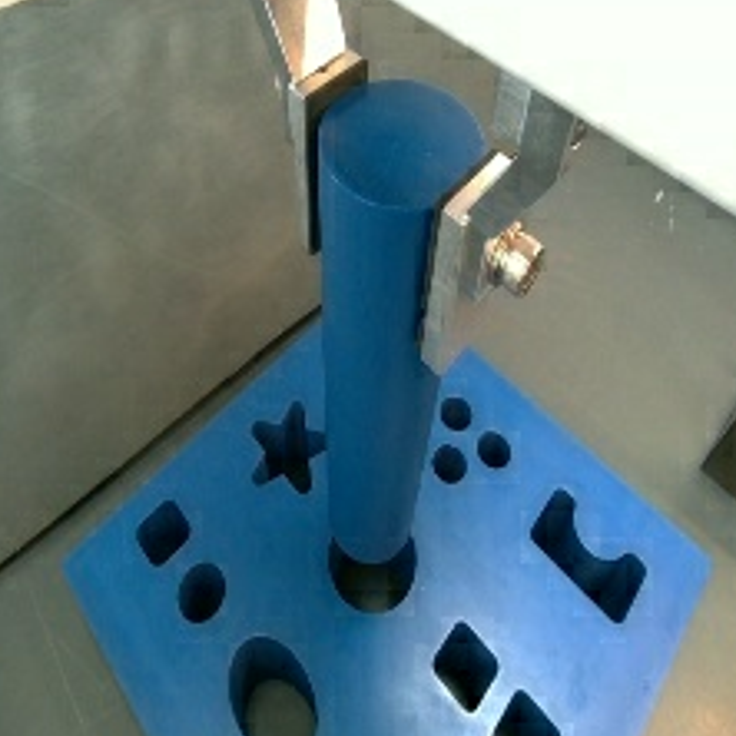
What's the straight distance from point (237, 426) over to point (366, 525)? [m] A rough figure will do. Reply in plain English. They're about 0.12 m apart.
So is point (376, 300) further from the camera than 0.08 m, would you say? yep
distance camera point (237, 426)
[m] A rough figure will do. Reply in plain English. Its depth is about 0.29 m.
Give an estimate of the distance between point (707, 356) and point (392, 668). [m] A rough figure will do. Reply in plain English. Close to 0.32 m.
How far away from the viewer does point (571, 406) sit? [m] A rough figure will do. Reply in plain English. Somewhere near 0.37 m.
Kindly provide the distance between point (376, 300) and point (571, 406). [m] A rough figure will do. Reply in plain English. I'd say 0.28 m.
